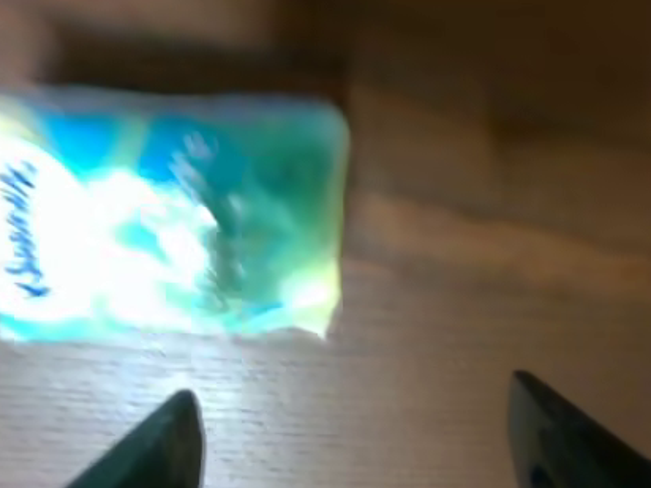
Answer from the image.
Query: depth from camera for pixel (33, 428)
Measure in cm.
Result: 16 centimetres
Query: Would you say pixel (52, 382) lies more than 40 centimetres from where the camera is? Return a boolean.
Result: false
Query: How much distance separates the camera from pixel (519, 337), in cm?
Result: 16 centimetres
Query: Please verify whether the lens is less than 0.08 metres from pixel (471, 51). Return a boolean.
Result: false
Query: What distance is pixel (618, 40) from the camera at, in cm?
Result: 13 centimetres
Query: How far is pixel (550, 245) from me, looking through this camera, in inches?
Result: 6 inches
